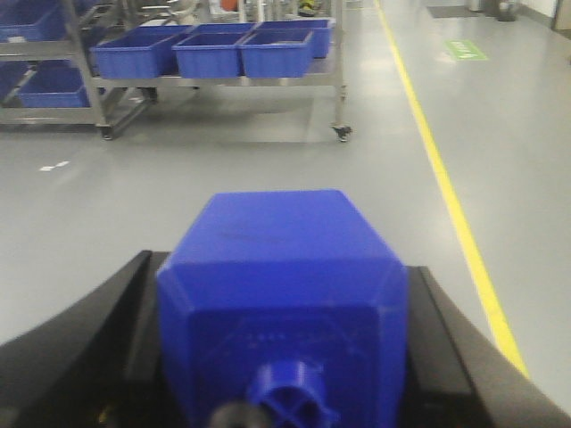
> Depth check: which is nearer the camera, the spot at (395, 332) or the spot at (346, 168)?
spot at (395, 332)
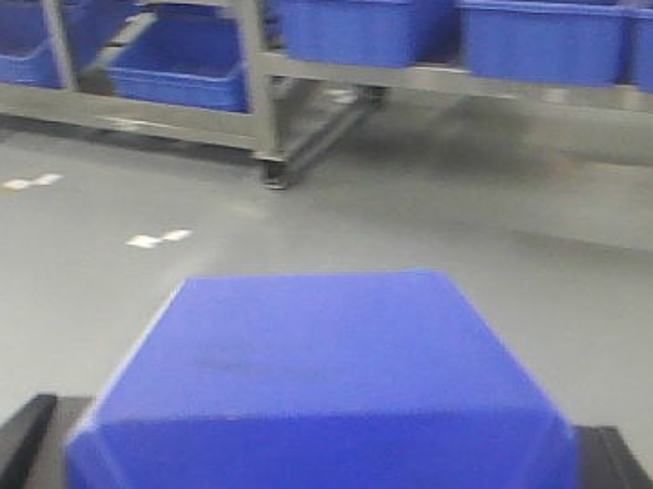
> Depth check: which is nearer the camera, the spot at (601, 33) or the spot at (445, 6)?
spot at (601, 33)
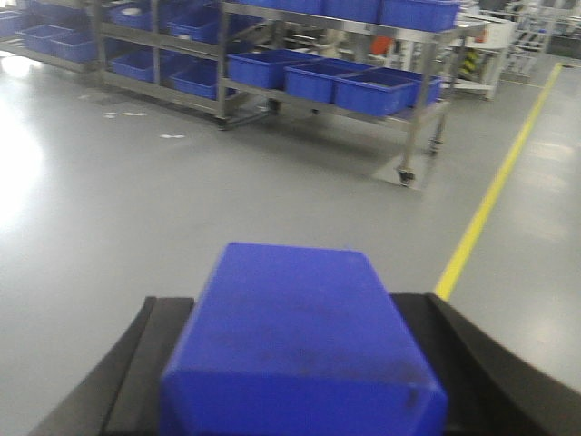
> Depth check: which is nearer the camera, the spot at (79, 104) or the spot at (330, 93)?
spot at (330, 93)
